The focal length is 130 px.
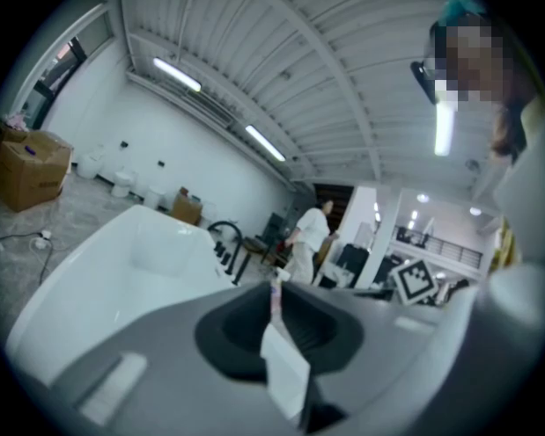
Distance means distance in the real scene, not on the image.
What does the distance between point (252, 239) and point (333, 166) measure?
129.12 inches

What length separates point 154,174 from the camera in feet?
8.235

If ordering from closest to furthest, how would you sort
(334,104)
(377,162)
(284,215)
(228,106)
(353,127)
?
(334,104) < (353,127) < (377,162) < (228,106) < (284,215)

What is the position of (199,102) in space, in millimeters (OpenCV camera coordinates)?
(-1591, -2508, 2103)

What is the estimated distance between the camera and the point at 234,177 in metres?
3.756

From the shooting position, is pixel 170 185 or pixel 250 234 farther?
pixel 250 234

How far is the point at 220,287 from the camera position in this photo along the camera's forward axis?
2.184ft

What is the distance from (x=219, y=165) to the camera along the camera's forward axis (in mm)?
3424

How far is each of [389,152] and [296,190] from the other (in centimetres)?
332.6

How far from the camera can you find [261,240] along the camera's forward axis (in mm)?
4621

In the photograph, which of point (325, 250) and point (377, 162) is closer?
point (377, 162)

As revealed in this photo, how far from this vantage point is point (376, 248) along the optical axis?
1.925 meters

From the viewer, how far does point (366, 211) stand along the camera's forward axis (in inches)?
136.69

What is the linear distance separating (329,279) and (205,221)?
2.937m

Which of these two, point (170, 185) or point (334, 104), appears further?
point (170, 185)

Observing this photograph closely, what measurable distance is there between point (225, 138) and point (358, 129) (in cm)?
324.2

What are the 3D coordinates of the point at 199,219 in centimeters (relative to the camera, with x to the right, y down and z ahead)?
(-181.2, 3.6, 305.3)

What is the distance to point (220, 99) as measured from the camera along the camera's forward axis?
222.1 cm

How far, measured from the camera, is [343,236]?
9.421 ft

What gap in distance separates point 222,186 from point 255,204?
124.8 cm

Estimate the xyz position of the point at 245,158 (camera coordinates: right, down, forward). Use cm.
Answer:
(-83.9, -182.4, 381.5)

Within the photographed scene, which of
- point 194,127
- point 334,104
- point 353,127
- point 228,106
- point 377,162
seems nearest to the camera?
point 334,104

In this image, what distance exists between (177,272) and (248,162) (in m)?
3.678
